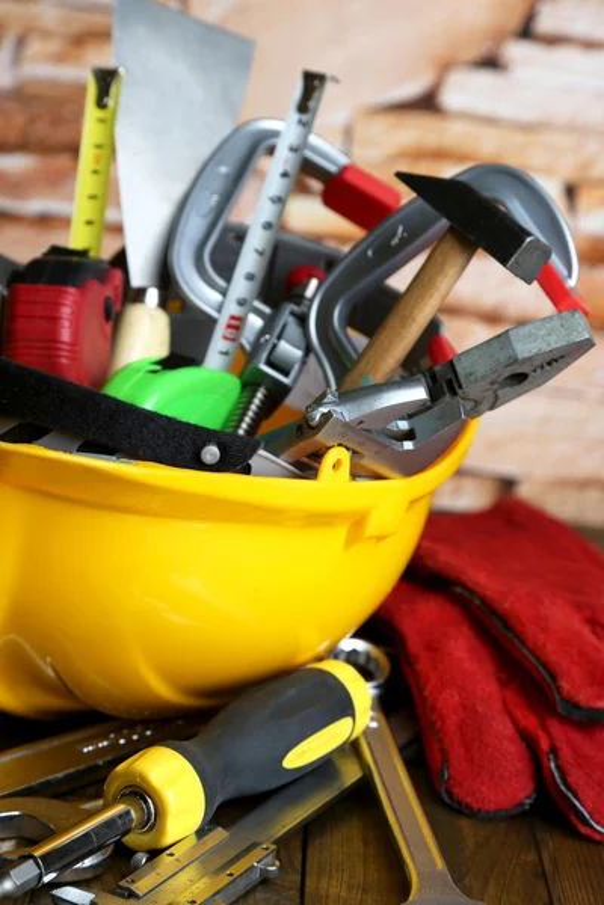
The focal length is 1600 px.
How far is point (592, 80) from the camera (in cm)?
92.0
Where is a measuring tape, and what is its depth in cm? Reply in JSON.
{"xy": [265, 222], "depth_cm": 66.0}
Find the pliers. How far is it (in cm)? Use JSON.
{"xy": [432, 400], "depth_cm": 56.1}
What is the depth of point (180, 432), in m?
0.537
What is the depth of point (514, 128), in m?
0.921
